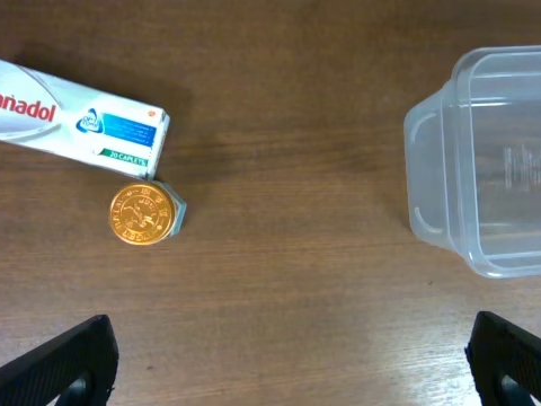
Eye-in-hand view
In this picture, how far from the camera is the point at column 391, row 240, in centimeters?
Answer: 29.8 centimeters
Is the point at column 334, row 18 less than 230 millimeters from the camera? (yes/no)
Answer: no
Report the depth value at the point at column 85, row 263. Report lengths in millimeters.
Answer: 282 millimeters
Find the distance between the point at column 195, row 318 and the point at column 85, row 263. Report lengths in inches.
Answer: 3.6 inches
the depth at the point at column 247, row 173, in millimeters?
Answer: 290 millimeters
